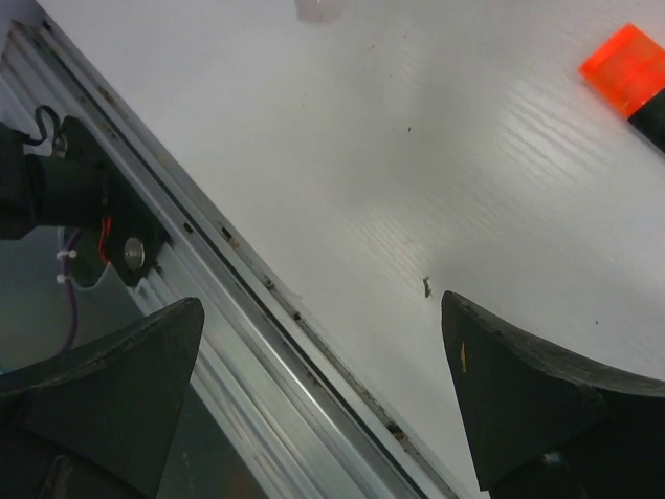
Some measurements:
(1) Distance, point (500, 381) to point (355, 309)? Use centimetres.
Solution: About 17.1 centimetres, straight-line.
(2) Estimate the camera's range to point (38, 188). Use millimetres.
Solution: 332 millimetres, roughly.
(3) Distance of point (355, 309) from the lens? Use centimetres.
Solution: I'd estimate 26.6 centimetres.
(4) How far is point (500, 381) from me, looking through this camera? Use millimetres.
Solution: About 97 millimetres.
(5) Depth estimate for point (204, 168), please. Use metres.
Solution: Maybe 0.341 metres.
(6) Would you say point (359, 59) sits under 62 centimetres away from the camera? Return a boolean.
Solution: True
